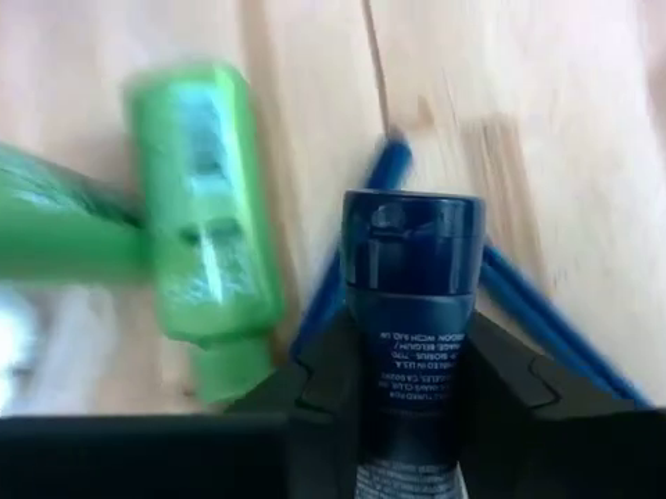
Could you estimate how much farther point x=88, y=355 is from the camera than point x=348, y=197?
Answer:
Roughly 72mm.
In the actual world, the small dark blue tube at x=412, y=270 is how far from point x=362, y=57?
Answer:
Roughly 101mm.
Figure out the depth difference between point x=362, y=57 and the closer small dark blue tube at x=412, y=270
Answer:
Roughly 74mm.
